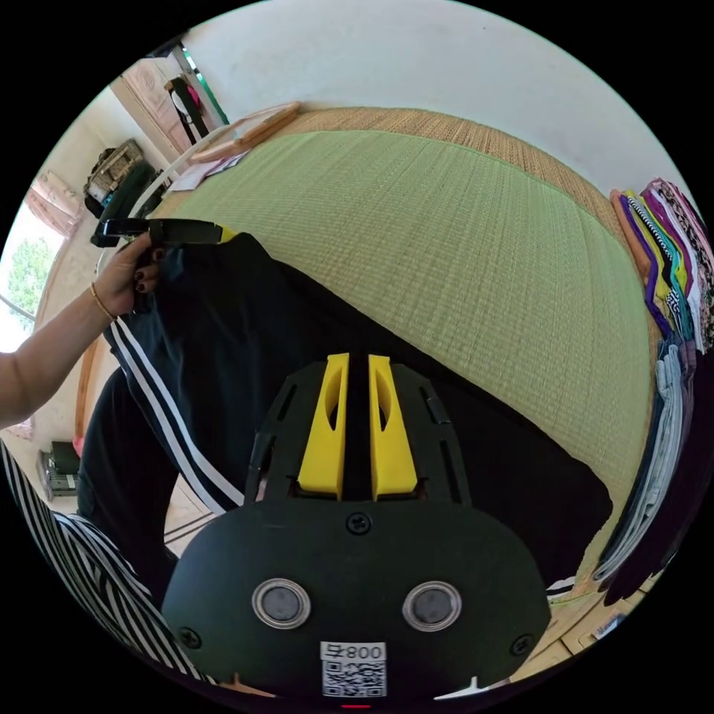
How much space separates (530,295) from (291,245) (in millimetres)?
419

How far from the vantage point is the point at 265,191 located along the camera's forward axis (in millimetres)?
394

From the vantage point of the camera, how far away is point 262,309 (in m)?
0.272

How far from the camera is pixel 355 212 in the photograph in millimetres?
332

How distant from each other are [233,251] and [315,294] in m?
0.205

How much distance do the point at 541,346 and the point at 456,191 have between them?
345mm

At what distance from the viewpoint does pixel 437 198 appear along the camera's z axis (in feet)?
1.039

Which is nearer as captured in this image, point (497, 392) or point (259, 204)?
point (497, 392)

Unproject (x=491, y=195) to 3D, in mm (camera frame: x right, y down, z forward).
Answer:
(280, -355, 304)

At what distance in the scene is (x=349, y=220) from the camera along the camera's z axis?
329 millimetres

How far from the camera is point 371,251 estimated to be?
30.7cm

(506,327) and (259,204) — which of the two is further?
(259,204)

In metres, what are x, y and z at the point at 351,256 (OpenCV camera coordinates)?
(-0.014, -0.169, 0.310)

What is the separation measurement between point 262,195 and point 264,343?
43.0cm

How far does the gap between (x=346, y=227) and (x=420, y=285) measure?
17.6 centimetres

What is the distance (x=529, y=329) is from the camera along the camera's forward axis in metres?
0.246

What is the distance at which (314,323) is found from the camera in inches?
10.34

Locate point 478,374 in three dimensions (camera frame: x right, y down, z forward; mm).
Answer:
(155, 15, 246)

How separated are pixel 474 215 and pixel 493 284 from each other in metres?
0.161

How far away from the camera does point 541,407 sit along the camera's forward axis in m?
0.221
